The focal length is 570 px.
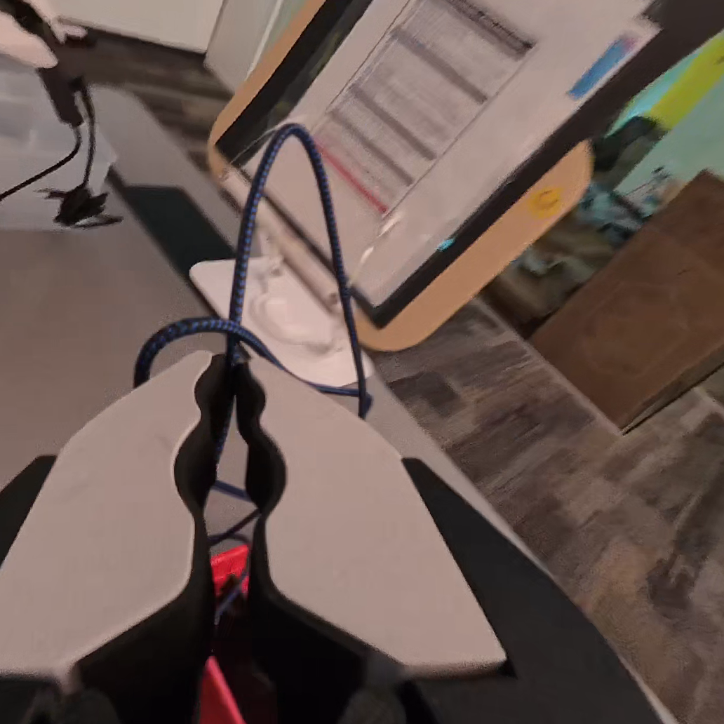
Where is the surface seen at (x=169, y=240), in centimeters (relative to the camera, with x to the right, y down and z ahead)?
(-25.4, -15.4, 69.9)

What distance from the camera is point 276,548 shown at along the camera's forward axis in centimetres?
7.7

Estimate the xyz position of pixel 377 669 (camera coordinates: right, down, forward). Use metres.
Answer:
(0.001, 0.035, 0.064)

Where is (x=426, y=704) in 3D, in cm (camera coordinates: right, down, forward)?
(0.6, 3.7, 6.1)

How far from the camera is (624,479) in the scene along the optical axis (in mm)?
2561

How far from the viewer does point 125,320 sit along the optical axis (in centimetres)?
55.7

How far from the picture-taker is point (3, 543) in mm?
69

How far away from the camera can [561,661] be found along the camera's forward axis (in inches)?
2.73

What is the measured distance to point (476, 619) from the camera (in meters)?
0.07

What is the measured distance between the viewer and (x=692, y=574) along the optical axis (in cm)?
230.5

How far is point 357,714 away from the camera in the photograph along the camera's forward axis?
5.8cm

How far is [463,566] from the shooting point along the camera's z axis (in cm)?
7.9
